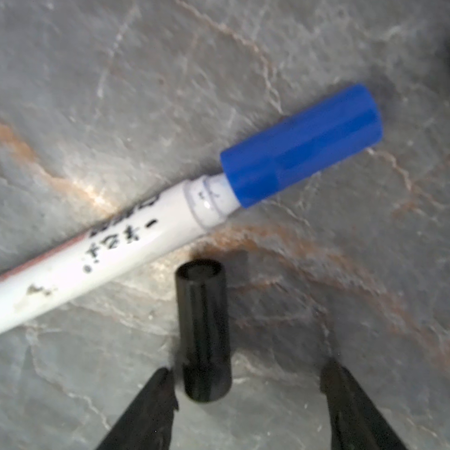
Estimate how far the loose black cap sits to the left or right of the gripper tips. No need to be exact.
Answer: Left by 0.01 m
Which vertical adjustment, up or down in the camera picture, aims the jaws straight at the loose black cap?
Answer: Up
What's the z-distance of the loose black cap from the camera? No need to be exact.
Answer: About 0.08 m
